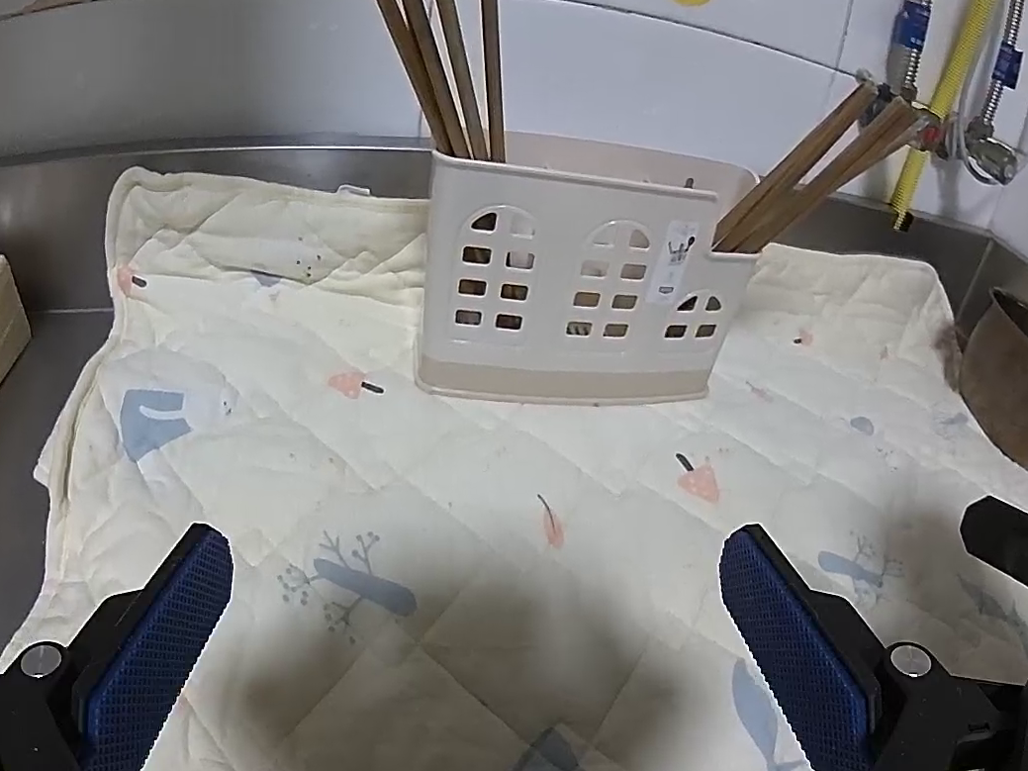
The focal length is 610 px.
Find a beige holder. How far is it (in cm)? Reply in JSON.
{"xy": [577, 279], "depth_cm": 31.5}
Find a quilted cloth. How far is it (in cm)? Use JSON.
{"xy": [478, 690], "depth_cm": 21.3}
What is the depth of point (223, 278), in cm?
37.7
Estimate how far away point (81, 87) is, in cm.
32.7
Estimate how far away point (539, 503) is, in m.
0.297
